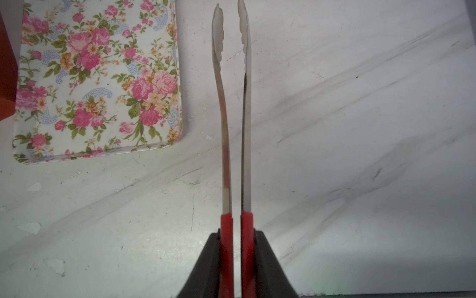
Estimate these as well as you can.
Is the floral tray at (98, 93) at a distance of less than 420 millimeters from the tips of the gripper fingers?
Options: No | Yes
Yes
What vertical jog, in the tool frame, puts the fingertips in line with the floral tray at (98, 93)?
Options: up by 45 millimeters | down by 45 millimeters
up by 45 millimeters
